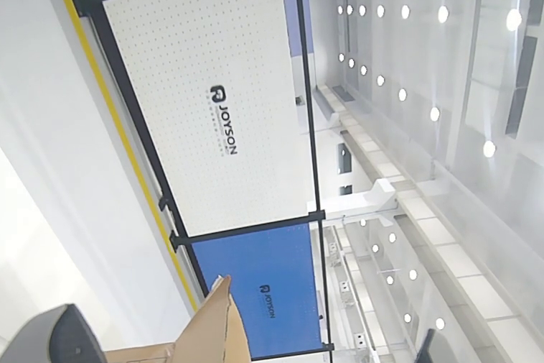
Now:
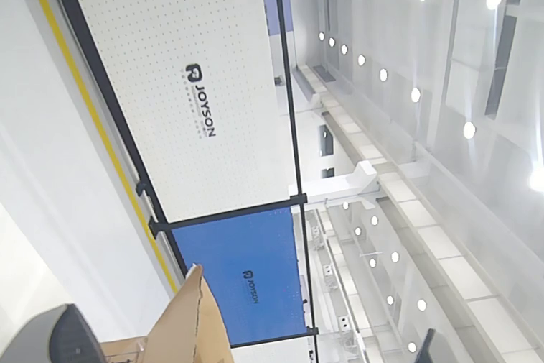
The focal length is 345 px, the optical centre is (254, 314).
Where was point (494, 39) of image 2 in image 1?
[515, 60]
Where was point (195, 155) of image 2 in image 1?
[217, 172]
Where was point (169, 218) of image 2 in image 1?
[190, 233]
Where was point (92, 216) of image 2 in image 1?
[117, 228]
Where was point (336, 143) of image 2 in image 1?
[354, 161]
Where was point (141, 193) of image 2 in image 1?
[163, 207]
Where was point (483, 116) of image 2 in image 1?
[503, 135]
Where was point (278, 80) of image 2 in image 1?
[299, 100]
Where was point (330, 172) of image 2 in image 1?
[348, 190]
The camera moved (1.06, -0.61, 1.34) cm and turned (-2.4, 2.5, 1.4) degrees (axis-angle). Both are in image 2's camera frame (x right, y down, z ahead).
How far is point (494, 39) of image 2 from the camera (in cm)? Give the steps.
Same point in image 1: (515, 60)
Lens distortion: too large to triangulate
Depth ≈ 415.6 cm
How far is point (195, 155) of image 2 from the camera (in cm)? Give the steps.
Same point in image 1: (217, 172)
Lens distortion: small
With the camera's turn undone = (217, 172) rotated by (2.4, -2.5, -1.4) degrees = (197, 155)
Parallax in x = 197 − 195 = 2 px, too small to triangulate
Depth ≈ 229.1 cm
